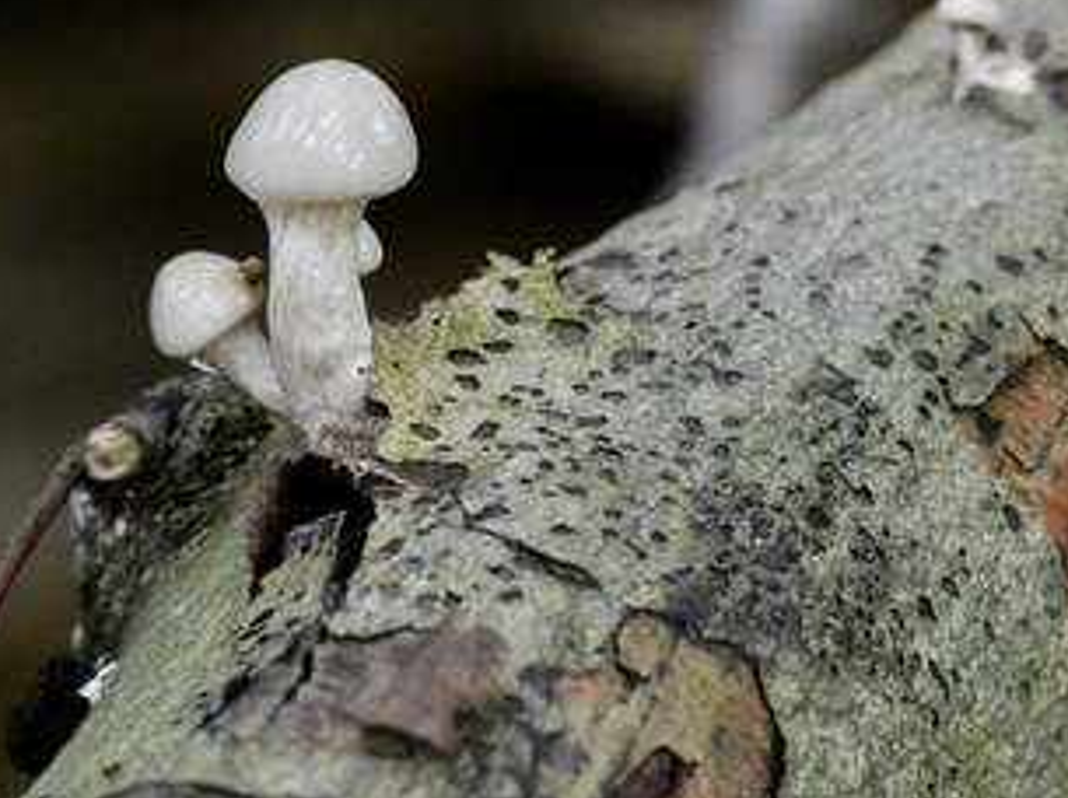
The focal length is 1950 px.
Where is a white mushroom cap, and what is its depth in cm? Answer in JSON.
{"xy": [323, 138], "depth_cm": 16.4}
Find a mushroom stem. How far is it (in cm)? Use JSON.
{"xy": [316, 309], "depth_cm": 16.9}
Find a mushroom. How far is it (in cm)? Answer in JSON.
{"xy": [320, 222], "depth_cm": 17.5}
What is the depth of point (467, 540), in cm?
15.1
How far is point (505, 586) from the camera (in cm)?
14.8
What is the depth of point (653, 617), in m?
0.15
